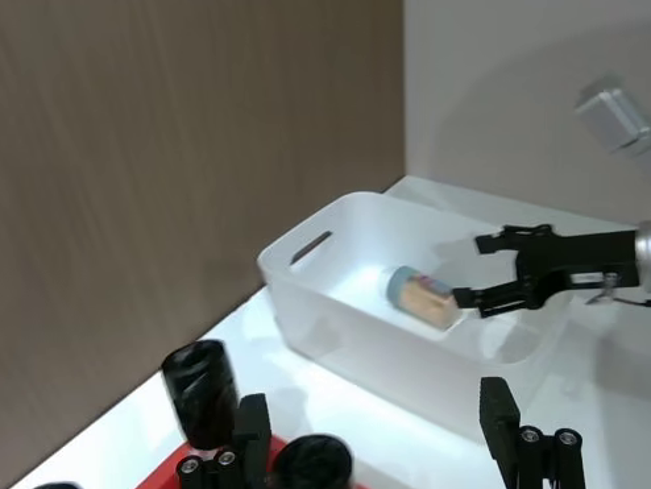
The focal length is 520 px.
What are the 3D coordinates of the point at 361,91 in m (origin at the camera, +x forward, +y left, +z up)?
(0.770, -0.055, 0.229)

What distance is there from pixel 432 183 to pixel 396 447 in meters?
0.535

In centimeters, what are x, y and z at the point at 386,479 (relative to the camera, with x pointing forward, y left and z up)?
(45.9, -5.4, -20.7)

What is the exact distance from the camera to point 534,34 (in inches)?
27.51

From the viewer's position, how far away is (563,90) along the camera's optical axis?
71.0cm

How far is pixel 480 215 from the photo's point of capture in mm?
814

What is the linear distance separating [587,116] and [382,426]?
333mm

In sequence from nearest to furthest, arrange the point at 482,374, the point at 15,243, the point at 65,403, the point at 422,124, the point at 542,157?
1. the point at 482,374
2. the point at 15,243
3. the point at 65,403
4. the point at 542,157
5. the point at 422,124

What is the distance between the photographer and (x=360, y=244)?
69.0 cm

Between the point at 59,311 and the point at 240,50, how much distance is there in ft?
1.061

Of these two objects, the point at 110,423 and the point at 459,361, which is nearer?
the point at 459,361

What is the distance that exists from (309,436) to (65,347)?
307 mm

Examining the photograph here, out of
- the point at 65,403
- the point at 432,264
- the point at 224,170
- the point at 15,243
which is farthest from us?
the point at 432,264

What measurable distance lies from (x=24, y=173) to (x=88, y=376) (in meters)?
0.216

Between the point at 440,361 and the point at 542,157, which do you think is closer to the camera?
the point at 440,361

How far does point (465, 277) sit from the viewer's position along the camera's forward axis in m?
0.625

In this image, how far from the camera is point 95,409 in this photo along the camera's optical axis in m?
0.552

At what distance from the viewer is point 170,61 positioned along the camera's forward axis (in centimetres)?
50.5

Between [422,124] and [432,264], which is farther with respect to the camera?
[422,124]

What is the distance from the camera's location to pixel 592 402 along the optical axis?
50.0 cm

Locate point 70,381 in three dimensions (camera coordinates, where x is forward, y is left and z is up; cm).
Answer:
(51.9, 24.7, -13.3)

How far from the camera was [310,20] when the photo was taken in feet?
2.102
